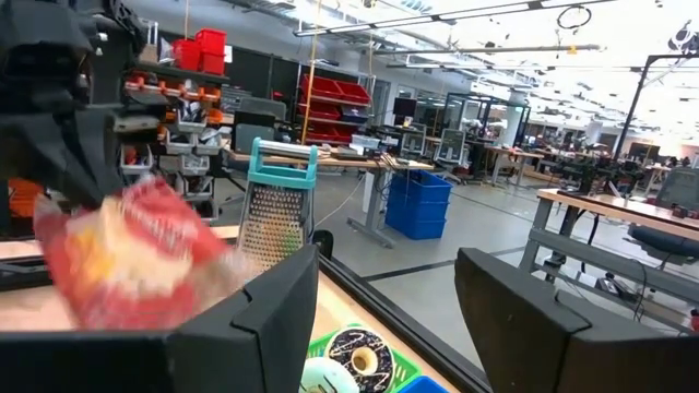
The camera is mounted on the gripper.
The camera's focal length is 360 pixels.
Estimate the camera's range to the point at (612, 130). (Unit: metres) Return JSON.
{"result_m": 5.01}
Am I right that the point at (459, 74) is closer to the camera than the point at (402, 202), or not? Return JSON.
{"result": false}
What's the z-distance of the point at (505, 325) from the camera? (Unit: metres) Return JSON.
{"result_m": 0.08}
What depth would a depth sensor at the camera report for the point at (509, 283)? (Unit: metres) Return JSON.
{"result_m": 0.08}
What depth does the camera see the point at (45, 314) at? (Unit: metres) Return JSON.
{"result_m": 0.47}
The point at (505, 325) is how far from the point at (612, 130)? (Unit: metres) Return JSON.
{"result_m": 6.24}
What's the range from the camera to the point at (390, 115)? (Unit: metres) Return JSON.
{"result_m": 5.66}
